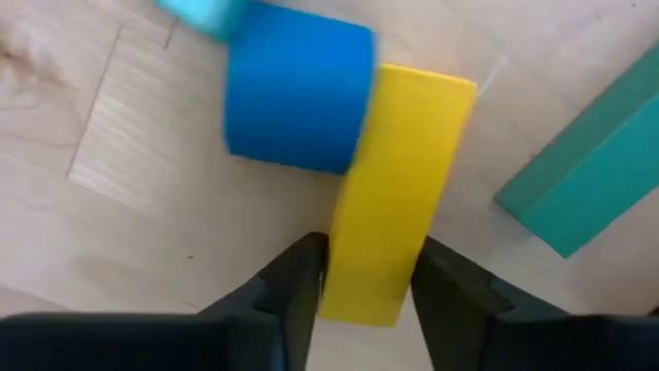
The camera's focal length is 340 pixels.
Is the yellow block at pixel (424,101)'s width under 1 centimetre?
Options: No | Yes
No
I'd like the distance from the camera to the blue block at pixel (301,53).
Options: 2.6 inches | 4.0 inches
2.6 inches
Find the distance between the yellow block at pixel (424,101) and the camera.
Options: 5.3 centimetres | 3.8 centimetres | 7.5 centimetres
7.5 centimetres
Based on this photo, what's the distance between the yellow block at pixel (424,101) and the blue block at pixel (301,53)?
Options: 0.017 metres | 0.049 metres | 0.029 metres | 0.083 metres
0.029 metres
